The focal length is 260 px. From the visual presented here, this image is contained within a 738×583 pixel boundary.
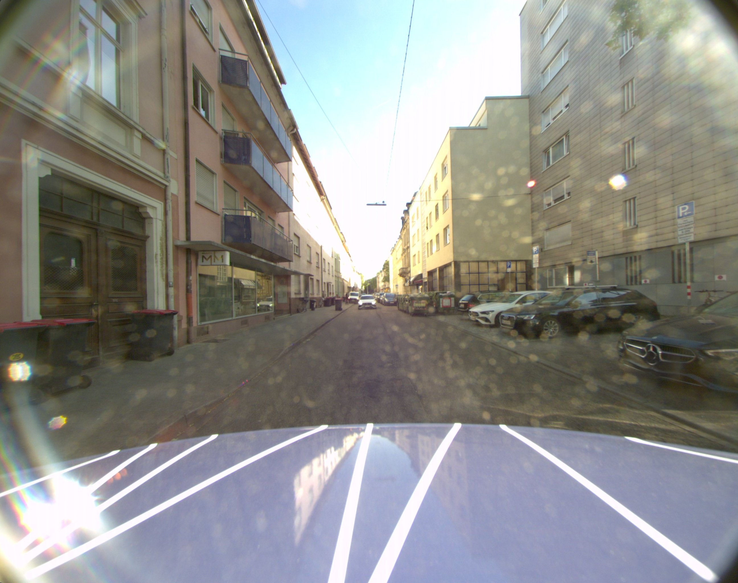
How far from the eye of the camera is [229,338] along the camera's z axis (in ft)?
28.9

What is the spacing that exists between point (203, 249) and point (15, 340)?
3.89 meters

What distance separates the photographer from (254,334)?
960cm

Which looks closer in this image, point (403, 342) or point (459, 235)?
point (403, 342)

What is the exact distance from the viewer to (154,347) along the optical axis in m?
5.41

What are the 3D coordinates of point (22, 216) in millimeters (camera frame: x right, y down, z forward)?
(-5099, -1135, 3792)

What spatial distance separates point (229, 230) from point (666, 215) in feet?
56.5

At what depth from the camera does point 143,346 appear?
17.4 ft

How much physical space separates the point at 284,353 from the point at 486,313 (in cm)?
786

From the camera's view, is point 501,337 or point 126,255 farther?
point 501,337

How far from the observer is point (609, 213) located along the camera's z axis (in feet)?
43.4

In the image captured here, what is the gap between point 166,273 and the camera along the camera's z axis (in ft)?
20.9

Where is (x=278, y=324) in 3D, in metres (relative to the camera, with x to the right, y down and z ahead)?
(-4.60, 1.48, 12.91)

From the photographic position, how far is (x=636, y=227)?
1191cm

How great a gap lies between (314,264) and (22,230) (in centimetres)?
2077

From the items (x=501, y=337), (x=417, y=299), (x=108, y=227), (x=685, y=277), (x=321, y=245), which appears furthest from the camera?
(x=321, y=245)

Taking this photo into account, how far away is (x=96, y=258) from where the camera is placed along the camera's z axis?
5041 millimetres

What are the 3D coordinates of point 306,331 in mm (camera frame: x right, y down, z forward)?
(-2680, 1533, 10805)

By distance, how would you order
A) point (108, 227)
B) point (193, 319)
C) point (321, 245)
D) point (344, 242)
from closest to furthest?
point (108, 227) < point (193, 319) < point (321, 245) < point (344, 242)

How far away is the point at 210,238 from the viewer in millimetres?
8299

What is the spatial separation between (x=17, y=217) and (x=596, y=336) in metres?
13.4

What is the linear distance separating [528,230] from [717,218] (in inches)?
415

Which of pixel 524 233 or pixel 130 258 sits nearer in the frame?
pixel 130 258
